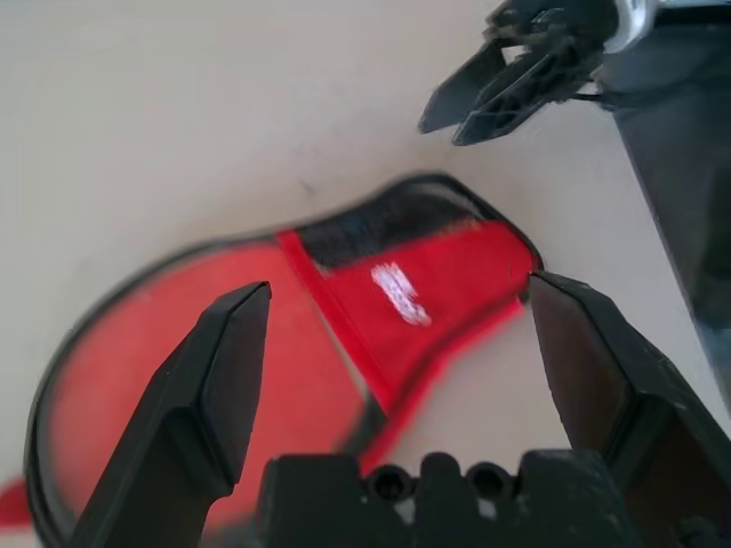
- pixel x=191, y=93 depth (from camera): 46.4 centimetres
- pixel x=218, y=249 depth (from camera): 31.2 centimetres
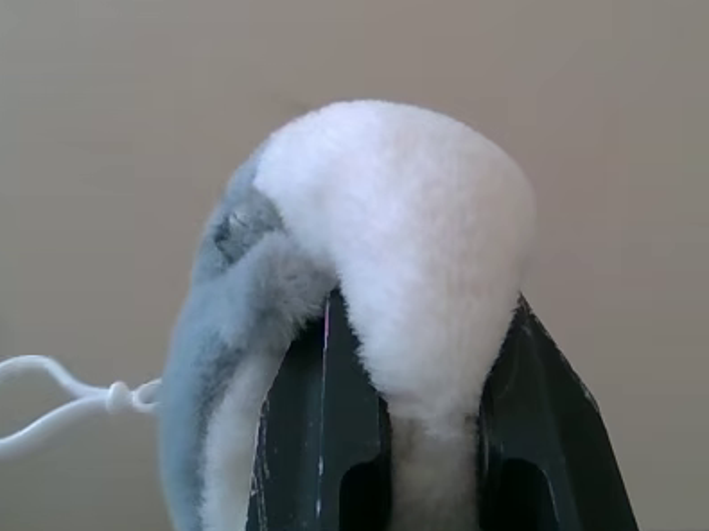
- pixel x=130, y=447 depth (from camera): 18.3 centimetres
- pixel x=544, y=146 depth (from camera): 24.7 centimetres
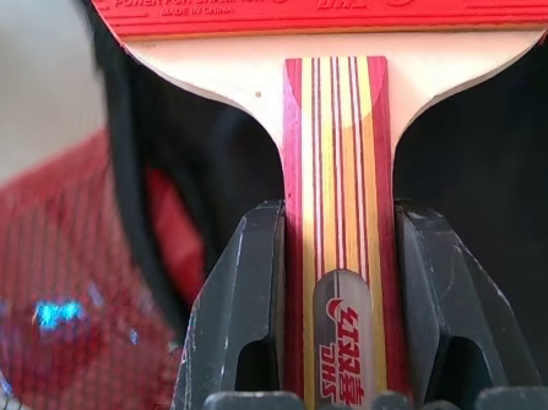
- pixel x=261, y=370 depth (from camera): 8.0 centimetres
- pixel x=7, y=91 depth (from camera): 20.2 centimetres
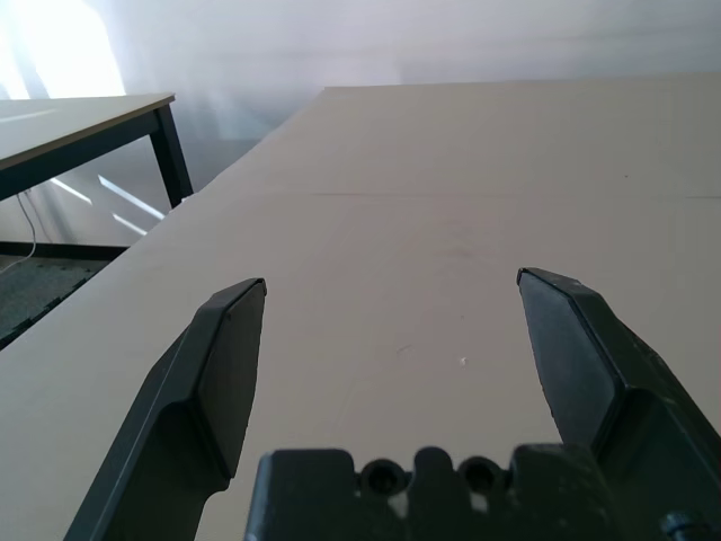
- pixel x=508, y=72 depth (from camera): 130.0 centimetres
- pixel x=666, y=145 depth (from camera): 58.0 centimetres
